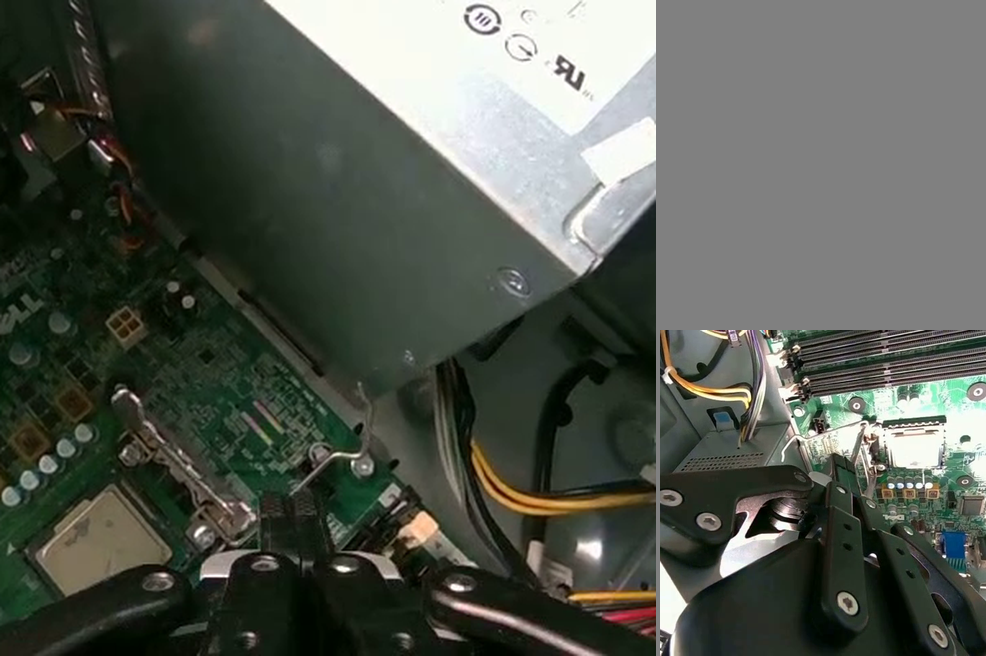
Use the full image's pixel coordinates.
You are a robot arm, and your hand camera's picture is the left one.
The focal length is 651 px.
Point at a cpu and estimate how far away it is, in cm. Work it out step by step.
Location: (102, 545)
Edge pixels: (48, 580), (148, 516)
Size in the image = √((148 - 48)² + (580 - 516)²) = 119 px
Physical size ≈ 3.6 cm
Distance = focal length × physical size / size in the image = 651 × 3.6 / 119 = 19.7 cm
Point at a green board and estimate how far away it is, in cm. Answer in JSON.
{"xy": [217, 363], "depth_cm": 23.3}
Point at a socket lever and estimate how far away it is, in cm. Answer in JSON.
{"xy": [330, 461], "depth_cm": 21.9}
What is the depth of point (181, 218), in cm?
24.7
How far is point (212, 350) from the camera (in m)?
0.23
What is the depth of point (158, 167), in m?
0.23
